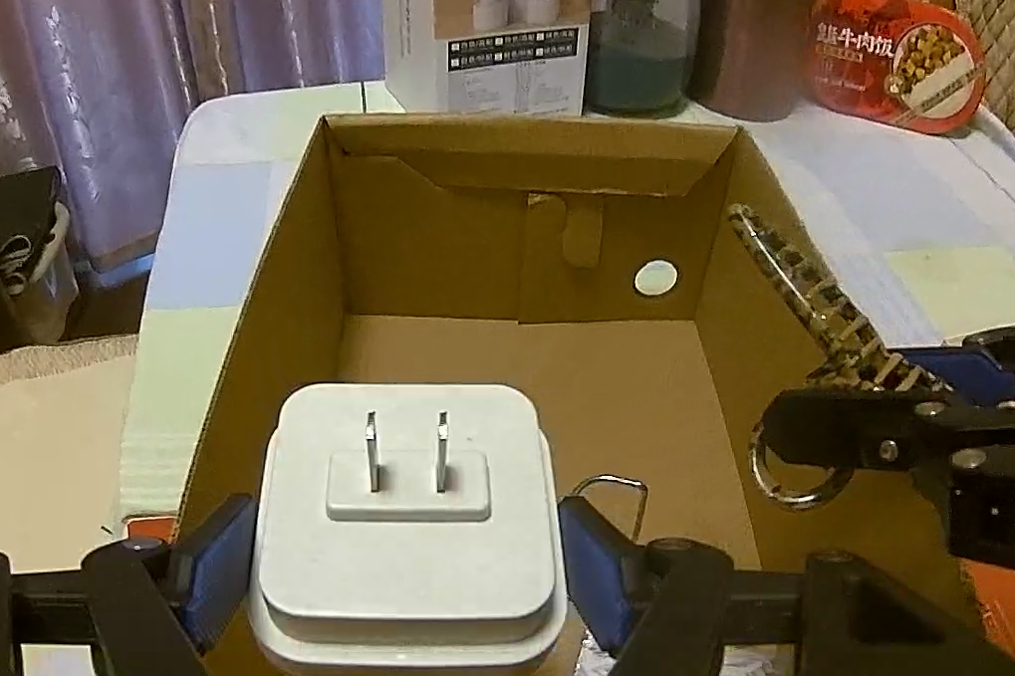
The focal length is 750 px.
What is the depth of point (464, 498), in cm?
12.8
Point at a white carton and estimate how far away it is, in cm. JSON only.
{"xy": [490, 6], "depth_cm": 50.0}
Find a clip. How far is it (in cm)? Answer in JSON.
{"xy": [819, 305], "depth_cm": 16.5}
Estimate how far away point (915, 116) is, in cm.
58.8
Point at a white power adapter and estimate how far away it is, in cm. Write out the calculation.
Location: (405, 544)
Edges: (255, 533), (560, 533)
Span in the image = 560 - 255 = 305 px
Real span ≈ 5.4 cm
Distance = focal length · real span / span in the image = 750 · 5.4 / 305 = 13.3 cm
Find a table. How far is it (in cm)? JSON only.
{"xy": [928, 215], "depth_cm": 49.6}
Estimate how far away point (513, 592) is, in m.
0.117
